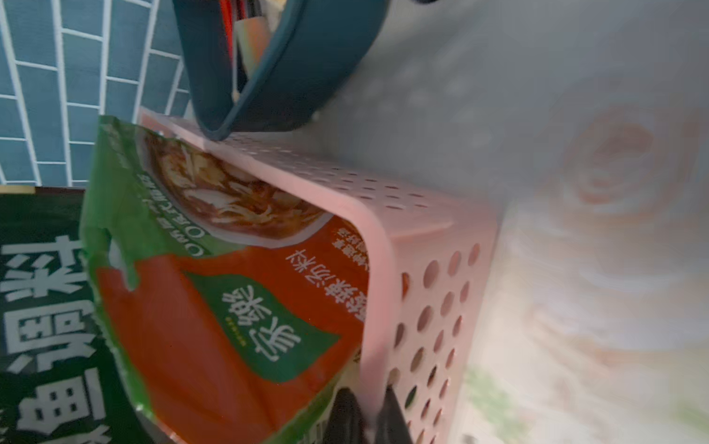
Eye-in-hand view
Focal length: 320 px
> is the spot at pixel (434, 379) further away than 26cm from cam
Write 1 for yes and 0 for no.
0
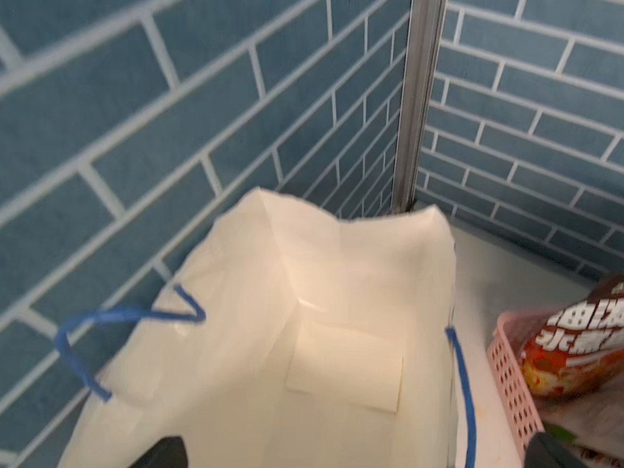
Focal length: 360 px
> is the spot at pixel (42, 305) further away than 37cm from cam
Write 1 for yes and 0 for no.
0
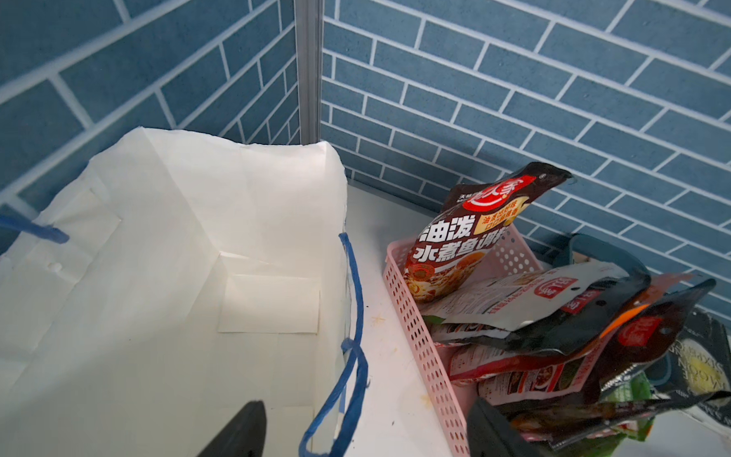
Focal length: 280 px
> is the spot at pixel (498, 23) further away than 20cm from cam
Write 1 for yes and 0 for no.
1
